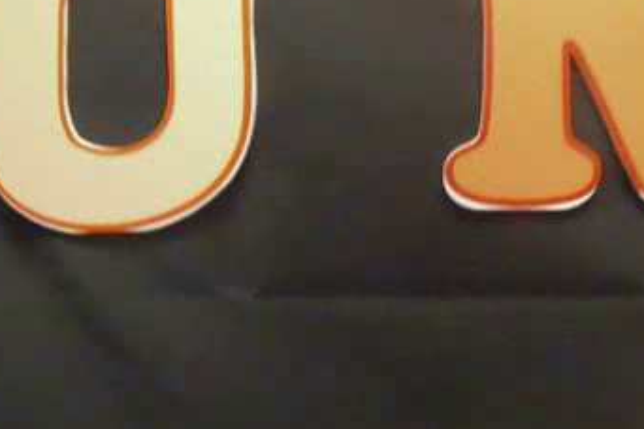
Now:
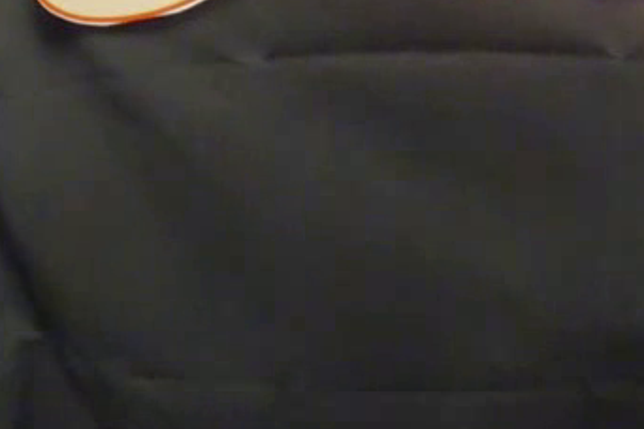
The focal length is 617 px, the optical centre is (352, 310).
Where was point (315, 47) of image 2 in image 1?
[312, 282]
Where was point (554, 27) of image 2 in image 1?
[593, 262]
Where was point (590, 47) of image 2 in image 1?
[632, 285]
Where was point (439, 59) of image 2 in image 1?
[457, 302]
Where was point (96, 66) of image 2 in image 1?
[65, 277]
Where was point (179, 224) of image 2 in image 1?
out of view
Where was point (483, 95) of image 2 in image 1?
[504, 344]
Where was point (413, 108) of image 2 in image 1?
[424, 358]
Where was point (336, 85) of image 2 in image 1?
[335, 329]
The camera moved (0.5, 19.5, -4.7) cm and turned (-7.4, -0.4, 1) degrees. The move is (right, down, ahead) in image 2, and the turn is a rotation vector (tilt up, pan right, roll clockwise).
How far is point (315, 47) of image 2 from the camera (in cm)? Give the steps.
In image 1: (312, 282)
Lens distortion: too large to triangulate
Depth ≈ 53.3 cm
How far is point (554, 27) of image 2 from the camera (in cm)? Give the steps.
In image 1: (593, 262)
Lens distortion: too large to triangulate
Depth ≈ 49.9 cm
